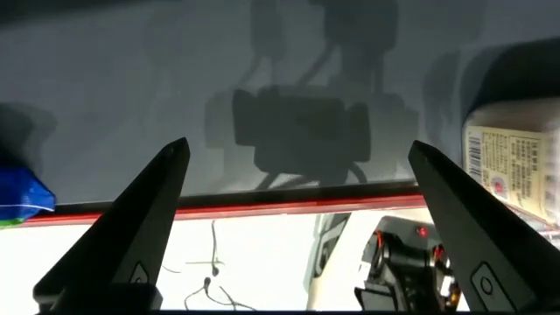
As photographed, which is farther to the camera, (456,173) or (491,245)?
(456,173)

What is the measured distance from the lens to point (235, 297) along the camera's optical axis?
4.123 ft

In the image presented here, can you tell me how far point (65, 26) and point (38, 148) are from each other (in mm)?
92

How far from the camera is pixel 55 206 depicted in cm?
22.3

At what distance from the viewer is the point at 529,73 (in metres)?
0.171

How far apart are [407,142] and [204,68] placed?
0.464ft

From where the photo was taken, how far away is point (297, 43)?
0.183 metres

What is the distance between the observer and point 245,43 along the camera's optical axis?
18.7cm

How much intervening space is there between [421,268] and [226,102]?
97.5cm

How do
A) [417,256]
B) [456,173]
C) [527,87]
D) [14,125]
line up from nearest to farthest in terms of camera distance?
[456,173]
[527,87]
[14,125]
[417,256]

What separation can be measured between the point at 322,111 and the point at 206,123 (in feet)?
0.259

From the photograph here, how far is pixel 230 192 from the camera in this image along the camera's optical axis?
0.204m

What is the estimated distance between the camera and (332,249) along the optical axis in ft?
3.141

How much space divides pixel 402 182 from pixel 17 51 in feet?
0.940

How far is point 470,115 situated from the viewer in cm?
17.5

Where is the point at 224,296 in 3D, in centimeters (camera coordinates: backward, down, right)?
(-126.7, 59.1, -24.9)

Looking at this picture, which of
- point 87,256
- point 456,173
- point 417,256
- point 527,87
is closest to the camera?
point 87,256

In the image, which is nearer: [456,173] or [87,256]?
[87,256]

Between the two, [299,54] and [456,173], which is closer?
[456,173]

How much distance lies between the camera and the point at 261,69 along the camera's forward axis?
189 millimetres

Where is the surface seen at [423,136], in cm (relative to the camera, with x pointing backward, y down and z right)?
(-18.1, -1.6, 9.0)

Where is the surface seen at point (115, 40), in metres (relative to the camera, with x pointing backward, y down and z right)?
(-0.197, -0.084, -0.115)
